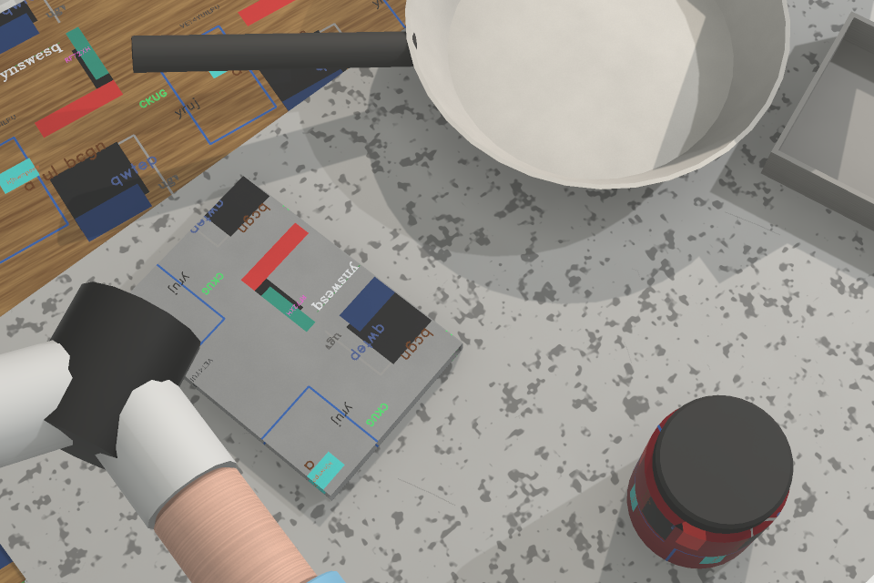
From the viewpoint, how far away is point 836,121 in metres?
0.892

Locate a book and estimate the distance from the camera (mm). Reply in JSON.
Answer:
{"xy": [296, 335], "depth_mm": 825}

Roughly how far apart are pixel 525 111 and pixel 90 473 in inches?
13.70

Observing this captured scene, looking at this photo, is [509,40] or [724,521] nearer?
[724,521]

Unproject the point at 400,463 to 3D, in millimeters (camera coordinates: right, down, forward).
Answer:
(-21, 99, 809)

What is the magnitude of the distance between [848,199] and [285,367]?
35.5cm

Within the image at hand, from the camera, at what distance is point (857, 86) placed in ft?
2.957

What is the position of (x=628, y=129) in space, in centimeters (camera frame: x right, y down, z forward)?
(12.2, -10.3, 88.7)

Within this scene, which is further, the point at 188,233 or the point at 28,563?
the point at 188,233

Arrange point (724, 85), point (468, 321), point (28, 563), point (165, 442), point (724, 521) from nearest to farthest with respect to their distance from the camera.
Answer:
point (165, 442), point (724, 521), point (28, 563), point (468, 321), point (724, 85)

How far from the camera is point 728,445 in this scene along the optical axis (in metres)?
0.715

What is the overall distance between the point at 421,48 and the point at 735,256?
0.765 ft

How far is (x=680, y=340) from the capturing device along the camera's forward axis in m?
0.838

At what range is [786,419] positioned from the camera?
0.820 metres

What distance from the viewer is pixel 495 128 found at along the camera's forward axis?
887 millimetres

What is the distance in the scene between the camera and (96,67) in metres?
0.908

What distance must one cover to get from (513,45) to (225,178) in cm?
20.6

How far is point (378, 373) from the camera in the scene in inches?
32.16
